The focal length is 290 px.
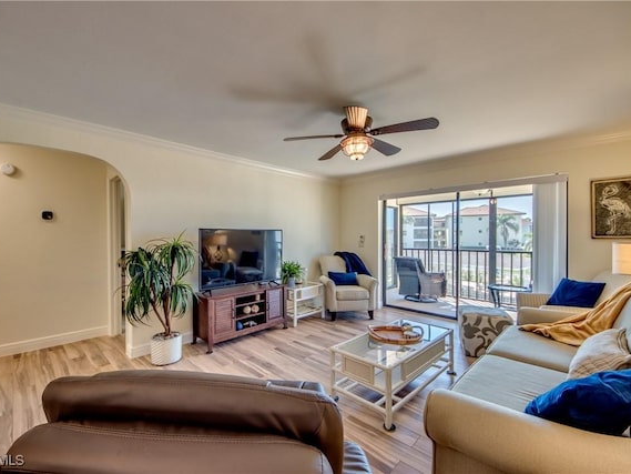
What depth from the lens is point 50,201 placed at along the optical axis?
3.14 m

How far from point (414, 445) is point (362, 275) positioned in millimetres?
2931

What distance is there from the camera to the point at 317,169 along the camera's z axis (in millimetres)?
4588

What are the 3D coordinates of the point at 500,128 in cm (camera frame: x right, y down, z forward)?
(188, -111, 301)

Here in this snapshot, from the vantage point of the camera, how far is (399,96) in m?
2.26

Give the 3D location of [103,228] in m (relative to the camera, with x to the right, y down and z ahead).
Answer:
(-2.73, -0.12, 3.54)

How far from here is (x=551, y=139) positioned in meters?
3.38

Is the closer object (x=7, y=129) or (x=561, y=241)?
(x=7, y=129)

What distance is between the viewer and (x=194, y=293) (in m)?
3.30

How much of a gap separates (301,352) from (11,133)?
10.9 ft

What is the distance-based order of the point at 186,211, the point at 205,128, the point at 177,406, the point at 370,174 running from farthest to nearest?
1. the point at 370,174
2. the point at 186,211
3. the point at 205,128
4. the point at 177,406

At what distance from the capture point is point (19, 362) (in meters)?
2.71

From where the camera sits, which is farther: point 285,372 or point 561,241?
point 561,241

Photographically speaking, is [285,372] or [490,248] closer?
[285,372]

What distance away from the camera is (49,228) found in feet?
10.3

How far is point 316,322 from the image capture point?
4232mm

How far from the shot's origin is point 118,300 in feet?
11.6

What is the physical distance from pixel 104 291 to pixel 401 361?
3659 mm

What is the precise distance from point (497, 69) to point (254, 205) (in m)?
3.09

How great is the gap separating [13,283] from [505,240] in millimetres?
6806

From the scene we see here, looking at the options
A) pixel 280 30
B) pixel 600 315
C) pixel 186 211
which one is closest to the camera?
pixel 280 30

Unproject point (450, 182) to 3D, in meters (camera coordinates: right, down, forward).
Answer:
(1.98, -0.80, 4.30)

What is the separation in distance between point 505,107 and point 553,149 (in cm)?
158
